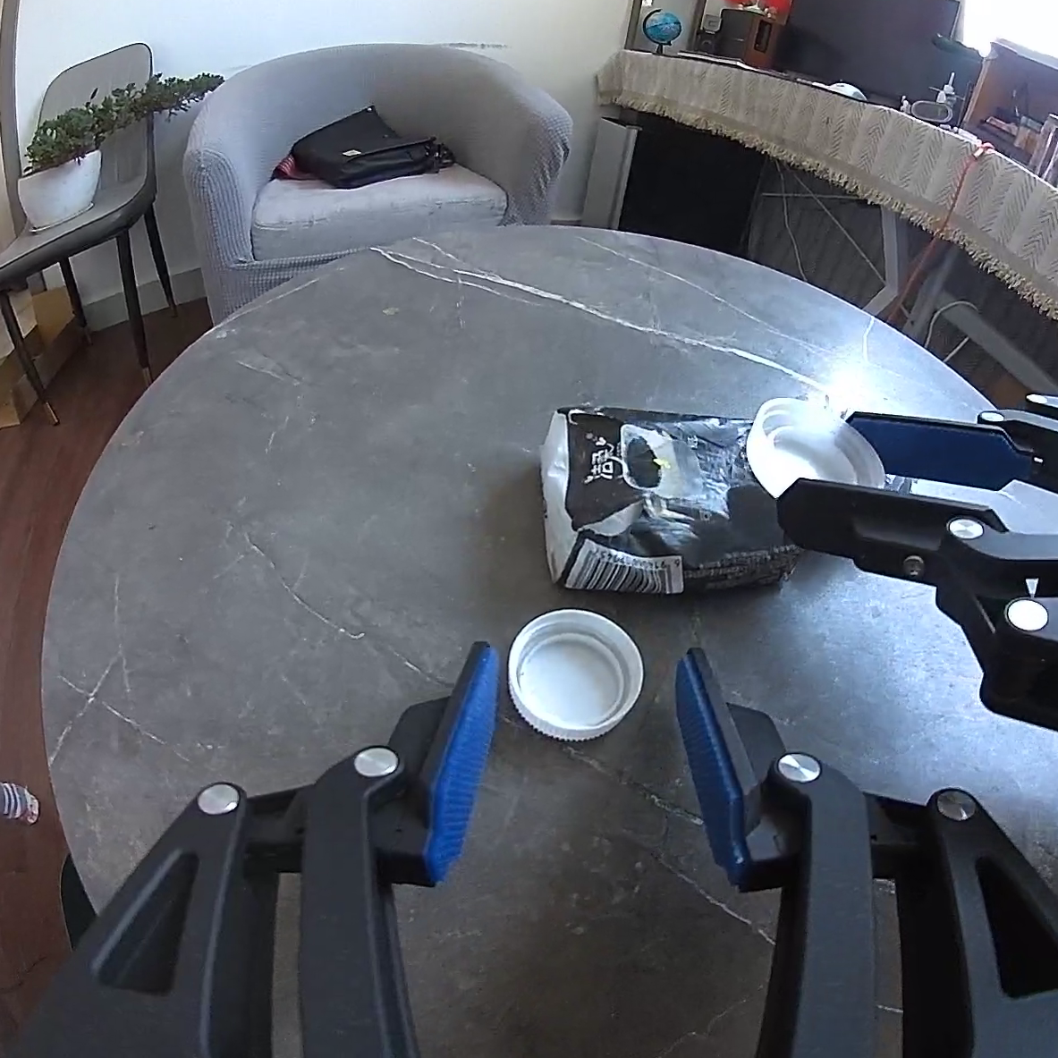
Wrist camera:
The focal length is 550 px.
the small white cap breadth	3.2 cm
distance camera to the grey marble table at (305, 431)	17.5 cm
the small white cap camera distance	13.2 cm
